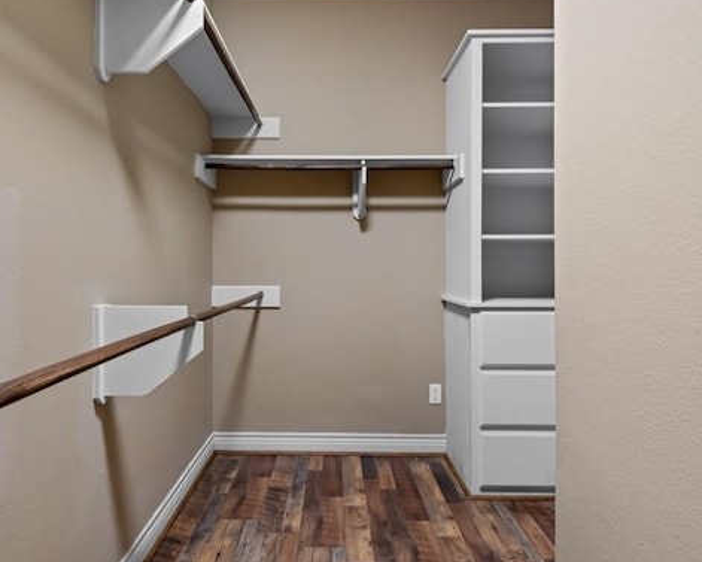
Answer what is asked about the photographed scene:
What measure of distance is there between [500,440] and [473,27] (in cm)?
207

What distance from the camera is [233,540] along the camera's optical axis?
6.73 feet

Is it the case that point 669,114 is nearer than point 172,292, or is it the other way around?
point 669,114

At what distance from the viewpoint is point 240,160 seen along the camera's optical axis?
2.71m

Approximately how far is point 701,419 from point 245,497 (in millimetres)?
2063

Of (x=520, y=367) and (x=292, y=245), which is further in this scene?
(x=292, y=245)

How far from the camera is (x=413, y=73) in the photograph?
292 cm

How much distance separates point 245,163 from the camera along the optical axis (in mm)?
2711

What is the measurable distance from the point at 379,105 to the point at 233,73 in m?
1.02

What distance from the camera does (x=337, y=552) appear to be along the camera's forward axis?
1.94 meters

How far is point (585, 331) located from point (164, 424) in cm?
164

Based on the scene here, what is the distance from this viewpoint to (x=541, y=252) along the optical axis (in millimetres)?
2794

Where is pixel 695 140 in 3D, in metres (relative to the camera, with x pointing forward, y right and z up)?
(0.72, 0.46, 0.19)

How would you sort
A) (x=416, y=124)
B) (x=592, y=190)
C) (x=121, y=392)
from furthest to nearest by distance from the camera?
(x=416, y=124), (x=121, y=392), (x=592, y=190)

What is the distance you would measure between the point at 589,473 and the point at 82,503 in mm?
1215

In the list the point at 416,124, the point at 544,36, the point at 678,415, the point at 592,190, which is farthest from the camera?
the point at 416,124

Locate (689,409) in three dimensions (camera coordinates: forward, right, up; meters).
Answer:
(0.75, 0.46, -0.17)

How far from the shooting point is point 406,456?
9.67 ft

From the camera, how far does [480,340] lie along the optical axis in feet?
7.85

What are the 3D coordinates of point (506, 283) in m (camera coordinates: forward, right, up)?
(2.81, 0.78, -0.01)

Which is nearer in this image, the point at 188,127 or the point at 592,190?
the point at 592,190

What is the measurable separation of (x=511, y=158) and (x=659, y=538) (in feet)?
7.36

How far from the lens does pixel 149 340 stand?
123 centimetres
